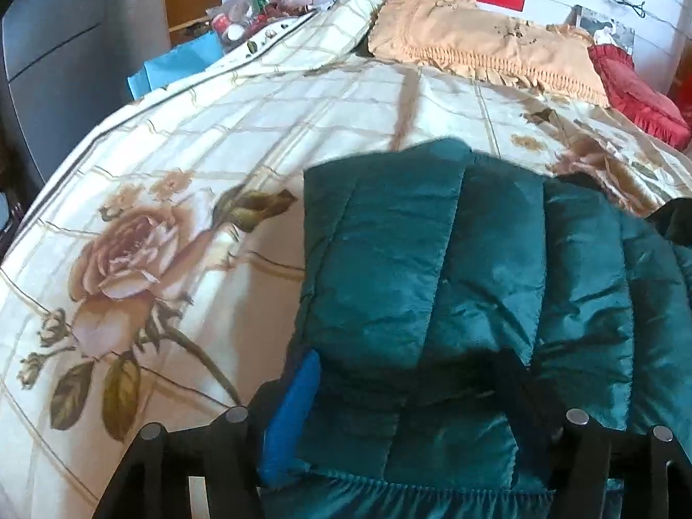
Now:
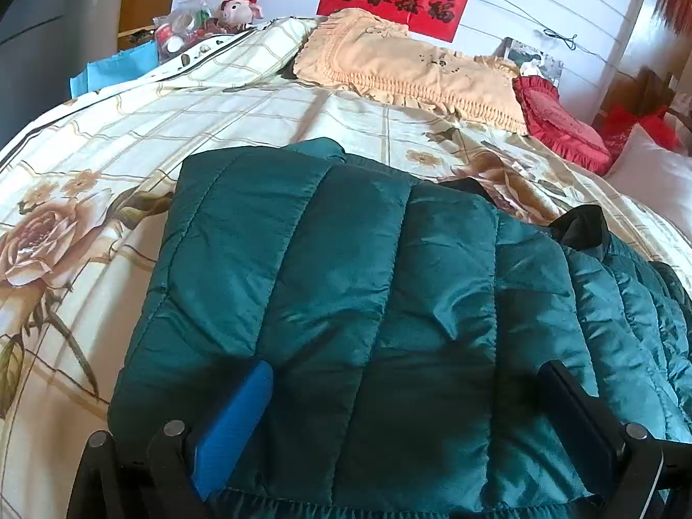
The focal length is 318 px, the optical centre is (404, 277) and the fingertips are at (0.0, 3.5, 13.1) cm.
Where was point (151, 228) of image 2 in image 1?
[273, 231]
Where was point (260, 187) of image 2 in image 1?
[405, 190]
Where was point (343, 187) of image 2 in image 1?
[492, 189]
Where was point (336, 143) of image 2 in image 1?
[461, 142]
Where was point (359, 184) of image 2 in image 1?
[505, 185]
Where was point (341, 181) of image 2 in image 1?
[489, 183]
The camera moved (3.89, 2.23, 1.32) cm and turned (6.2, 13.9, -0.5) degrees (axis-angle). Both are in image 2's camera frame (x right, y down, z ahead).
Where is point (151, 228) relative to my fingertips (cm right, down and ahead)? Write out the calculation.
Match in image 1: (273, 231)
Lens distortion: too large to triangulate
Estimated depth ≈ 17.2 cm
Right of the camera ≈ -18.1 cm
Down from the camera ≈ -3.5 cm
Offset = (right, down, depth) - fingertips = (-18.1, -3.5, 17.2) - (0.0, 3.5, 13.1) = (-18.1, -7.0, 4.1) cm
Would the fingertips close on that exact spot? no
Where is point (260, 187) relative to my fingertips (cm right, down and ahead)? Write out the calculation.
Match in image 1: (405, 190)
Lens distortion: too large to triangulate
Estimated depth ≈ 13.6 cm
Right of the camera ≈ -6.9 cm
Down from the camera ≈ -4.3 cm
Offset = (right, down, depth) - fingertips = (-6.9, -4.3, 13.6) - (0.0, 3.5, 13.1) = (-6.9, -7.8, 0.5) cm
Would the fingertips close on that exact spot? no
